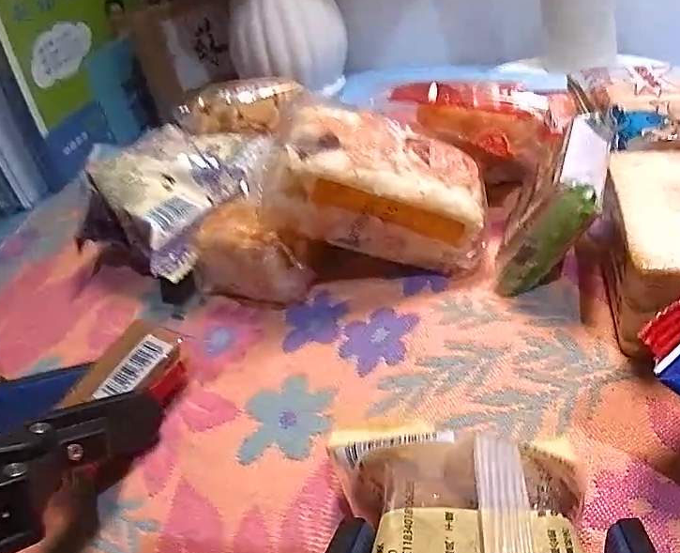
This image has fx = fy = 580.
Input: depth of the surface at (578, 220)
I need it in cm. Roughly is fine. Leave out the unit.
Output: 17
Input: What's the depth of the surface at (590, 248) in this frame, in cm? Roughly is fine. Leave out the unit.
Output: 21
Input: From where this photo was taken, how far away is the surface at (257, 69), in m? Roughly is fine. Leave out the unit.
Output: 0.44
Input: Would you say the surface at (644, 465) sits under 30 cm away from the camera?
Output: yes
